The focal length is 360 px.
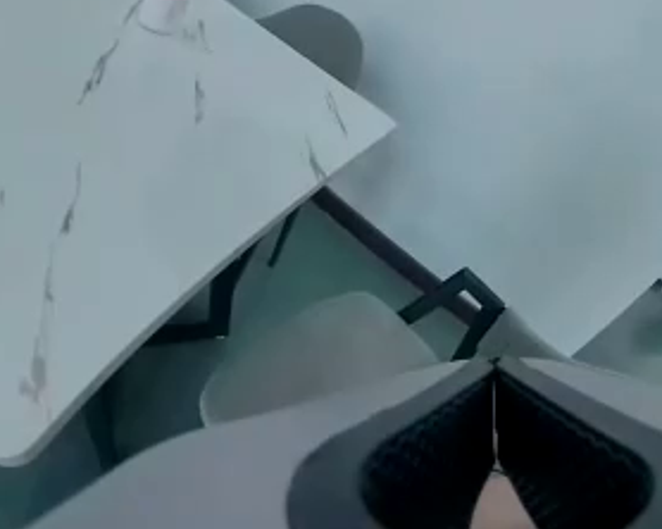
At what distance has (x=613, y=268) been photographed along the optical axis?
3.509 ft

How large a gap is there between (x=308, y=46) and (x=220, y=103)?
640 millimetres

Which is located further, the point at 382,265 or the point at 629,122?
the point at 382,265

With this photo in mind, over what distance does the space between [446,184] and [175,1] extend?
108.6 centimetres

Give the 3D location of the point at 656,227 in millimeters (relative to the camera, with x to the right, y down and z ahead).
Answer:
(1109, -74, 912)

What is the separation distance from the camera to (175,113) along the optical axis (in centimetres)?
40.4

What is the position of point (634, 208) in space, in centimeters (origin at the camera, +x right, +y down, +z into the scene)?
(102.3, -15.0, 93.0)

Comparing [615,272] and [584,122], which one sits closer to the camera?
[584,122]

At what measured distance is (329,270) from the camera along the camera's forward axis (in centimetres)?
144.1

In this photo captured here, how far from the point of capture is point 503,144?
1.106 m

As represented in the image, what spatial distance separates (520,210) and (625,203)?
15.46 inches

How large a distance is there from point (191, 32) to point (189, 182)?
0.359 meters

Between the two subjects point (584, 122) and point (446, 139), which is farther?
point (446, 139)

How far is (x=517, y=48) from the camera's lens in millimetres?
927

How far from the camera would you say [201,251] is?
311 mm

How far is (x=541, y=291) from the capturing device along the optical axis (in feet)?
4.188

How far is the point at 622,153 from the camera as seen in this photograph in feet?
2.870
